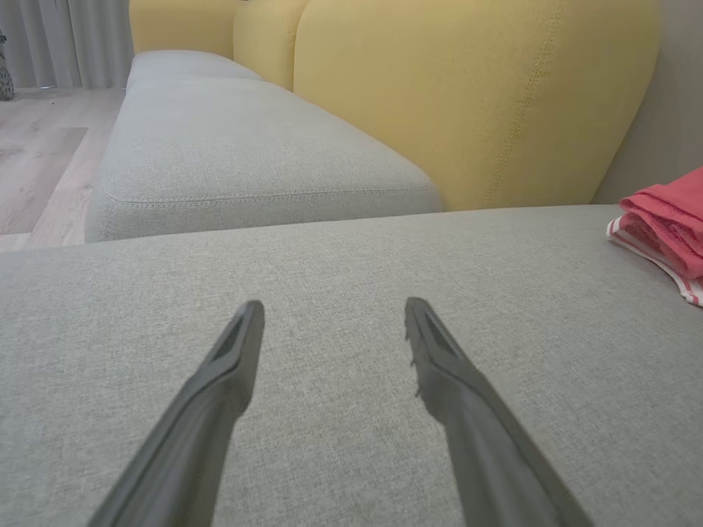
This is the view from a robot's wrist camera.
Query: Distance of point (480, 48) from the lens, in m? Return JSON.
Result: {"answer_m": 0.606}
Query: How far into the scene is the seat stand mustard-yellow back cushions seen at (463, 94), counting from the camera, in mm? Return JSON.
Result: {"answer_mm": 646}
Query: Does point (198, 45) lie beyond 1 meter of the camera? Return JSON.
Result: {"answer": true}
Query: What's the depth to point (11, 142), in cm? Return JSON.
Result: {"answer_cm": 152.2}
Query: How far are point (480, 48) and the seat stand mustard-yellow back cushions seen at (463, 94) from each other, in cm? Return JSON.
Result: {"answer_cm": 7.2}
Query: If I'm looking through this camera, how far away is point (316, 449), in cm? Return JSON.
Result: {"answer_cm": 14.8}
